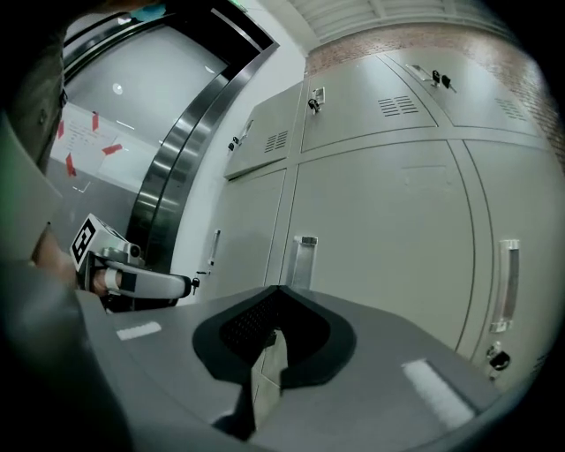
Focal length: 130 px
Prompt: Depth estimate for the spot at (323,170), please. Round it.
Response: Around 22cm

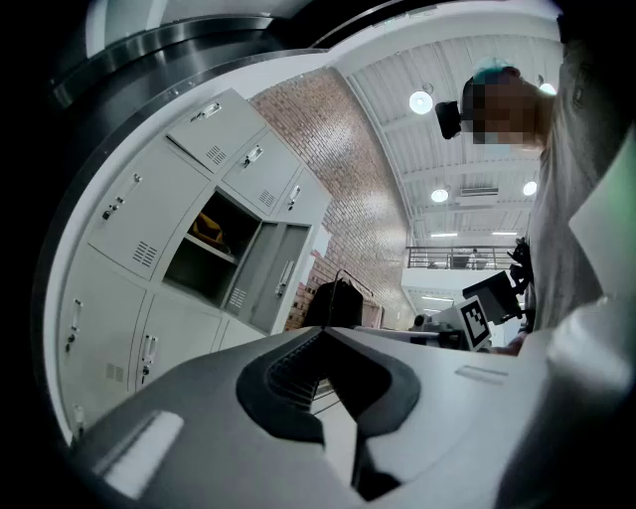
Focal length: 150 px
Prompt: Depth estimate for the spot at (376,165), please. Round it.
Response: Around 302cm

